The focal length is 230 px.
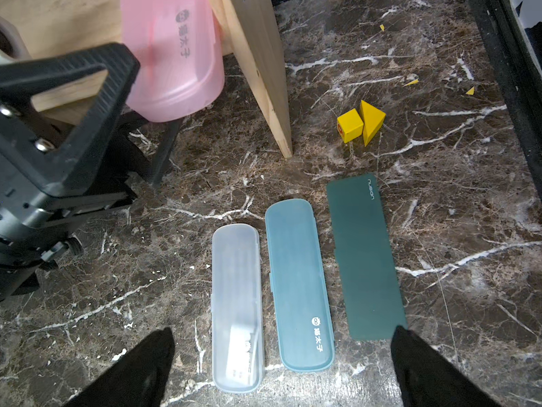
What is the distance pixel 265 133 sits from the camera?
0.401 meters

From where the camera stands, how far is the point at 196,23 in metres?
0.162

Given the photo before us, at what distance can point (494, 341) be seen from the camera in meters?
0.258

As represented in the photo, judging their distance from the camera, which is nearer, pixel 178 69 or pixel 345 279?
pixel 178 69

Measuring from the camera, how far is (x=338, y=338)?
30.4cm

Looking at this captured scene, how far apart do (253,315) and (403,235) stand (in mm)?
236

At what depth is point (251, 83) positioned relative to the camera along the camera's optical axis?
22.3 centimetres

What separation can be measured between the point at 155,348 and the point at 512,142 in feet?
1.463

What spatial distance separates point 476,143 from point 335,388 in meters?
0.367

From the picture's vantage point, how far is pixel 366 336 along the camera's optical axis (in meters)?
0.277

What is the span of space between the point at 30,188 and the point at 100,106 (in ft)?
0.169

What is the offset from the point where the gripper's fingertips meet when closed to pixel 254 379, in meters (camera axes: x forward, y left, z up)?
(0.216, 0.026, -0.172)

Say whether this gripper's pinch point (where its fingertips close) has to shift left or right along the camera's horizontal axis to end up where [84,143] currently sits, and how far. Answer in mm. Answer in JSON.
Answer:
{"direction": "left", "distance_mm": 99}

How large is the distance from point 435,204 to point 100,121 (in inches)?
14.46

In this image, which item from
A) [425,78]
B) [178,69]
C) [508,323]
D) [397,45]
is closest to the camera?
[178,69]

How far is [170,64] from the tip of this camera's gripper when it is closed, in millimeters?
172

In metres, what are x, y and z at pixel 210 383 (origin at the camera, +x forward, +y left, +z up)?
(0.338, 0.090, -0.250)

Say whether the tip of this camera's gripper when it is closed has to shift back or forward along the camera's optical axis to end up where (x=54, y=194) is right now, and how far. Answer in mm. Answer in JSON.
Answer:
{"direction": "forward", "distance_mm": 25}

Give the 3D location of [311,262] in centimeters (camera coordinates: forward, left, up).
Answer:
(32.0, -5.7, -7.8)

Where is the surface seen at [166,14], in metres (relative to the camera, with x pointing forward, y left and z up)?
(0.175, 0.078, 0.130)

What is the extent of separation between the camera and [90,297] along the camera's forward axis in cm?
42.0

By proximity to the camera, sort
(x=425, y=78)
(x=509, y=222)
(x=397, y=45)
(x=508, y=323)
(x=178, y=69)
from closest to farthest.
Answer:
1. (x=178, y=69)
2. (x=508, y=323)
3. (x=509, y=222)
4. (x=425, y=78)
5. (x=397, y=45)

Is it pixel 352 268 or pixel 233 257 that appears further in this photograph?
pixel 233 257

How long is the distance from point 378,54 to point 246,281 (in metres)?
0.400

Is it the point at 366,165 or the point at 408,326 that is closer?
the point at 408,326

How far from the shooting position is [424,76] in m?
0.348

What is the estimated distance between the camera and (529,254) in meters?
0.268
